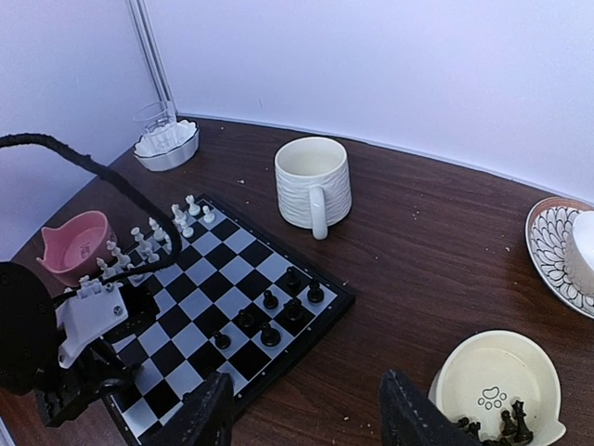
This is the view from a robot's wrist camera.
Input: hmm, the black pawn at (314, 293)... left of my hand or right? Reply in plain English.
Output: In this image, the black pawn at (314, 293) sits on the gripper's right.
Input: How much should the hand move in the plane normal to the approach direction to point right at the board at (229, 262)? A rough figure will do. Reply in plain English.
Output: To center the board at (229, 262) on the tool axis, the gripper moves 9 cm left and 11 cm down.
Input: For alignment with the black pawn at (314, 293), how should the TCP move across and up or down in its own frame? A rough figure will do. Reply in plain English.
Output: The in-plane displacement from the gripper axis to the black pawn at (314, 293) amounts to 1 cm right and 11 cm down.
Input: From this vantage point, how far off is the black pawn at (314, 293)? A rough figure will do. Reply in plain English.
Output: The image puts the black pawn at (314, 293) at a depth of 32 cm.
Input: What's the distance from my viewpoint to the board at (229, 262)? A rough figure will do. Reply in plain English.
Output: The range from the camera to the board at (229, 262) is 37 cm.
